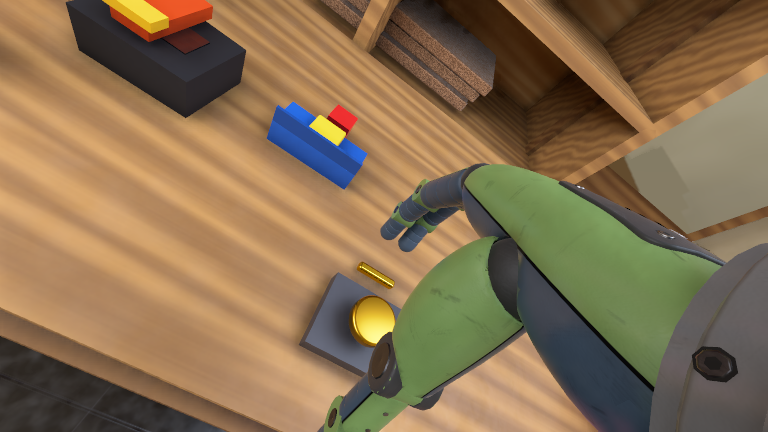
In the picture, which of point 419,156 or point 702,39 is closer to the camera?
point 419,156

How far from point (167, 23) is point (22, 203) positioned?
23.9 cm

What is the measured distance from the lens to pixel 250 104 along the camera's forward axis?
466mm

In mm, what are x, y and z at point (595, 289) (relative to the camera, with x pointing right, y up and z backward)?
(38, -13, -54)

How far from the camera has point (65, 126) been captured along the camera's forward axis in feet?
1.05

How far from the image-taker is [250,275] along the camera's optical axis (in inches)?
13.48

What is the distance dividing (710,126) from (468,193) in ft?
3.77

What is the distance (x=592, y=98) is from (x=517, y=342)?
0.79 m

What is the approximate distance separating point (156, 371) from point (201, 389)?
0.136 ft

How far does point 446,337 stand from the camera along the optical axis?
8.2cm

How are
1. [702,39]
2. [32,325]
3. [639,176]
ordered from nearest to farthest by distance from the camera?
[32,325], [702,39], [639,176]

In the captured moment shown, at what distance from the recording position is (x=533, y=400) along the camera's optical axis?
1.522 feet

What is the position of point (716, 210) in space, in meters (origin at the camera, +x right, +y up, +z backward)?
(1.094, 0.018, -0.974)

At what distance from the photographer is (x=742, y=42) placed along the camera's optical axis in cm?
59.0

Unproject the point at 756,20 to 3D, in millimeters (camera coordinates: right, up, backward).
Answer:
(743, 390, -591)

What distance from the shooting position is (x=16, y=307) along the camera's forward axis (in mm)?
240

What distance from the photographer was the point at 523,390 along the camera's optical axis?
46.4cm

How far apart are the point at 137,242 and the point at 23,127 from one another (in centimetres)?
16.4

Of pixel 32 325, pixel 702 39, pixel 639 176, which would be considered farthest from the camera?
pixel 639 176

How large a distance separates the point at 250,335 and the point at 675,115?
2.970 ft

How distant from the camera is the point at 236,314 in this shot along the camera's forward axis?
12.45 inches

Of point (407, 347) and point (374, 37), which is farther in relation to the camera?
point (374, 37)
